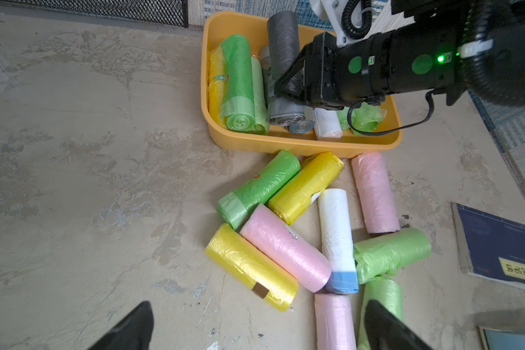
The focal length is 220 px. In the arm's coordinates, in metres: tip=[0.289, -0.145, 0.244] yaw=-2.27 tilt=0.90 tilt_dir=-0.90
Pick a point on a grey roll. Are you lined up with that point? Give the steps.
Grey roll: pixel (283, 37)
Where the gripper would land, going straight down: (222, 293)
Gap right in the picture ≈ 0.064 m
Gap up in the picture ≈ 0.337 m
Picture right, in the arm's axes = (cos(yaw), sin(yaw)) = (cos(-2.27), sin(-2.27)) = (-0.644, -0.765)
Picture up, in the arm's axes = (-sin(yaw), cos(yaw)) = (0.765, -0.644)
Move = gap right * picture right + gap up * picture up = 0.064 * (-0.644, -0.765) + 0.337 * (0.765, -0.644) = (0.217, -0.266) m
Target = tip + move = (0.289, -0.145) + (0.217, -0.266) = (0.506, -0.411) m
Length of the move = sqrt(0.217^2 + (-0.266)^2) = 0.343 m
Lined up (within 0.02 m)? 0.343 >= 0.02, so no
